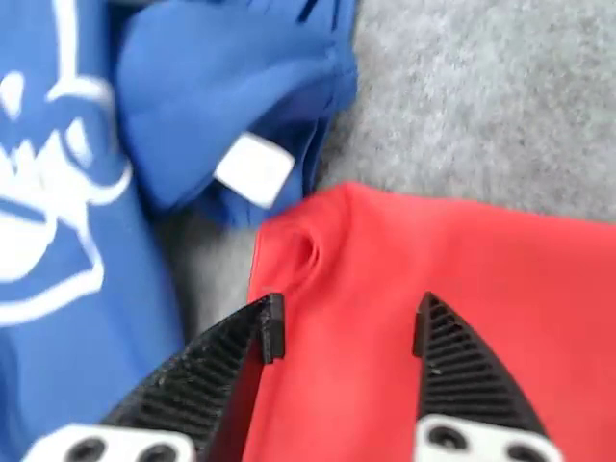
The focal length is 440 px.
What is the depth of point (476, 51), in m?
0.143
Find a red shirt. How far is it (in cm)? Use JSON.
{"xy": [353, 257], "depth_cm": 14.9}
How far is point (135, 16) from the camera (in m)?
0.101
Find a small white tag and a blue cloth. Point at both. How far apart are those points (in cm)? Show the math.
Small white tag: at (255, 167), depth ~ 10.5 cm
Blue cloth: at (210, 72), depth ~ 9.9 cm
Offset across the image ~ 2.2 cm
Depth offset = 10.5 - 9.9 = 0.6 cm
Distance = sqrt(offset across the image**2 + depth offset**2) = sqrt(2.2**2 + 0.6**2) = 2.3 cm
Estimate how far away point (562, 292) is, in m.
0.146
